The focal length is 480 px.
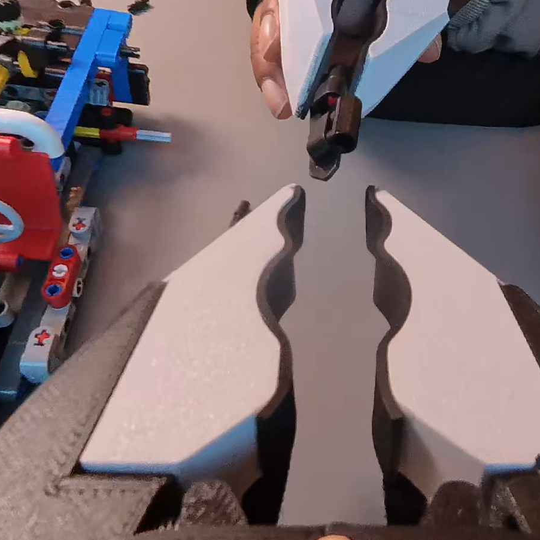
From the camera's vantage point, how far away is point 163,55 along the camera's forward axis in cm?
29.8

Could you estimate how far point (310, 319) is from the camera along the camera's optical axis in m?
0.207

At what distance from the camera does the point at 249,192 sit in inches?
9.59

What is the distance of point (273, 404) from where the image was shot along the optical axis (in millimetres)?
74

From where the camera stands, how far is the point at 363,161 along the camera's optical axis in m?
0.262

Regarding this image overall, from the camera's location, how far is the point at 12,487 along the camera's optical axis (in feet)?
0.223

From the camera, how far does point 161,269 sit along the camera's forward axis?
0.710 feet

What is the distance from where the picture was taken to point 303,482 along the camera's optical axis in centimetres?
17.3

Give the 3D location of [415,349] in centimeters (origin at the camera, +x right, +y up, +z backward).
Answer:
(2.5, -1.3, -7.9)

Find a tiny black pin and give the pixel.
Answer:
(240, 209)
